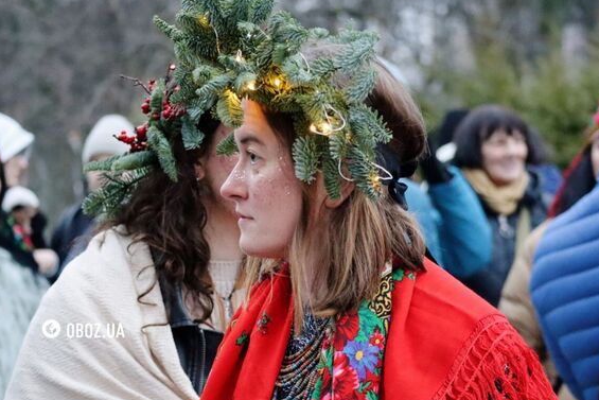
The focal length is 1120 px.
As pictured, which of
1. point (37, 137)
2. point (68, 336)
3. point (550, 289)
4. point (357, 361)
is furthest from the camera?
point (37, 137)

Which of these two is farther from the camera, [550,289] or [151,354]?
[550,289]

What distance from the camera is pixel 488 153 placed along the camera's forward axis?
21.9 feet

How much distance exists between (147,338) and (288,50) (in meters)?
1.15

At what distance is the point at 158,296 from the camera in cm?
328

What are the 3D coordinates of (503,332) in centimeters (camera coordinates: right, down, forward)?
(43, 28, 234)

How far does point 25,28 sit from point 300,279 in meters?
11.1

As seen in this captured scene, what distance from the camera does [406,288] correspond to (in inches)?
95.4

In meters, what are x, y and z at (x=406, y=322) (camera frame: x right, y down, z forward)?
(0.23, 0.26, 2.38)

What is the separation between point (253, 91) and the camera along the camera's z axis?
2.43 metres

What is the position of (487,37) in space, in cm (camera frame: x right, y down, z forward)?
(302, -261, 1800)

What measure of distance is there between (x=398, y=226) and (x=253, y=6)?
0.60m

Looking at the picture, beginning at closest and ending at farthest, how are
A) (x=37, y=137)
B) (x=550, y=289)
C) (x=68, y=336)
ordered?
(x=68, y=336) → (x=550, y=289) → (x=37, y=137)

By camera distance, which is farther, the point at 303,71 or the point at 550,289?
the point at 550,289

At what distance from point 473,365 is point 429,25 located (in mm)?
12858

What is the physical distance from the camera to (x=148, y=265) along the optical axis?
10.9 ft

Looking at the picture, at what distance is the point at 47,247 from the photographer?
7.34 m

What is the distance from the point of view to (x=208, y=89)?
2457mm

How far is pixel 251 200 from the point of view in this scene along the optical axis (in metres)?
2.51

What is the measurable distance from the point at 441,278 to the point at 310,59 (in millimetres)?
559

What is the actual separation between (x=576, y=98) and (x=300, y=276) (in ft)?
39.2

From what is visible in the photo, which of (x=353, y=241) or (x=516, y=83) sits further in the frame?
(x=516, y=83)

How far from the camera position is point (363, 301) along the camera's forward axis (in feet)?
7.93
